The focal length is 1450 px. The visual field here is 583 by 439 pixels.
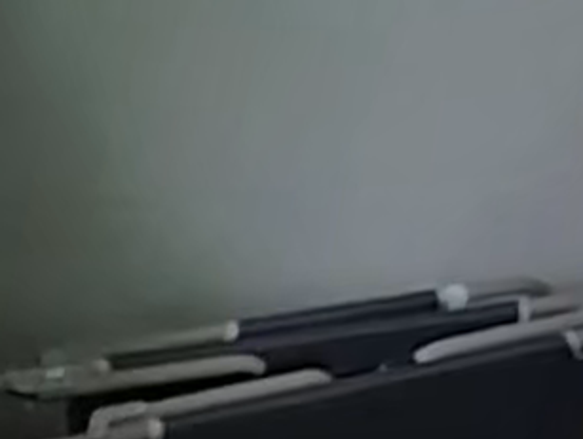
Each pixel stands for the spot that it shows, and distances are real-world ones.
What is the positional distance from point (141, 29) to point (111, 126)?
0.408 feet

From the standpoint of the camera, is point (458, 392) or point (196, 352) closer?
point (196, 352)

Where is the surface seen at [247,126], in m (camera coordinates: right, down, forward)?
(-0.048, -0.100, 1.578)

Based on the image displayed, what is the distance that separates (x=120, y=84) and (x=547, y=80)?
0.53 m

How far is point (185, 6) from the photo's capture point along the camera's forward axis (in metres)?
1.38

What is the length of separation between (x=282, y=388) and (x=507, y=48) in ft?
1.69

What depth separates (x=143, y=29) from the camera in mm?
1383

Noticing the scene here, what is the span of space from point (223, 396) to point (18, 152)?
0.34 meters

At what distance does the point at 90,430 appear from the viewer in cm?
123.3

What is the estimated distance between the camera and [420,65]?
1594mm

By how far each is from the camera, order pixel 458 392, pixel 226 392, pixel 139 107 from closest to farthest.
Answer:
pixel 226 392 → pixel 139 107 → pixel 458 392

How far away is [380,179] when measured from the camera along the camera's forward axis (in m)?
1.72

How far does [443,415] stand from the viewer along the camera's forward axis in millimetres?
1663

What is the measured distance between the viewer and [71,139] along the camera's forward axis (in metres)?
1.45

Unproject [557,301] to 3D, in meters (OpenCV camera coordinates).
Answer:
(0.265, 0.082, 1.472)

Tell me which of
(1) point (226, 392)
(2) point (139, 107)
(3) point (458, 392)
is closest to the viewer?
(1) point (226, 392)

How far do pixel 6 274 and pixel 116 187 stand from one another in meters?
0.15

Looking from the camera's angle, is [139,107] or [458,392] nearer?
[139,107]

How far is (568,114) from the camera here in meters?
1.74

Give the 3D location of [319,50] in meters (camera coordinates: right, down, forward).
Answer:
(0.028, -0.173, 1.515)

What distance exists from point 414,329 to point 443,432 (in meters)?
0.30

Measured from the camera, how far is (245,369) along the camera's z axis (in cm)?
134.9
